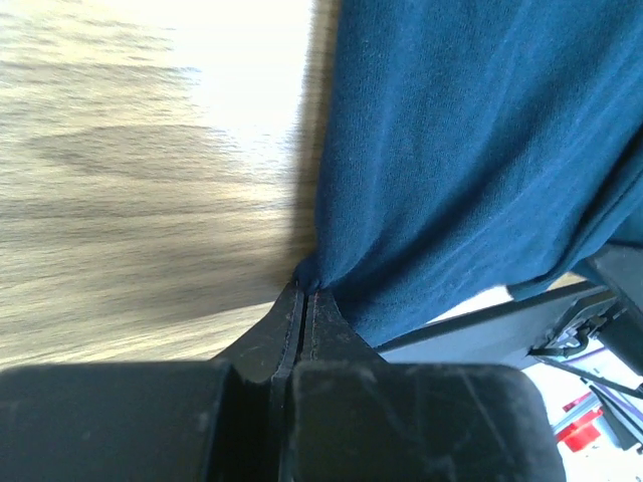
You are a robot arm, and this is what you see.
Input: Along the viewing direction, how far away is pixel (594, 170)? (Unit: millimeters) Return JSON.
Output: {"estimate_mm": 188}
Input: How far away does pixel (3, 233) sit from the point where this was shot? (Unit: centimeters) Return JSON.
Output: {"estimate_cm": 8.8}
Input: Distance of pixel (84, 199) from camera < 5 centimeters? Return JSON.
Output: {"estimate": false}
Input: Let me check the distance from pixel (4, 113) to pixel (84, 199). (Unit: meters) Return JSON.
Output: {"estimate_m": 0.023}
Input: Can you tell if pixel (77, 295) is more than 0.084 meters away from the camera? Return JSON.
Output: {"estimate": true}
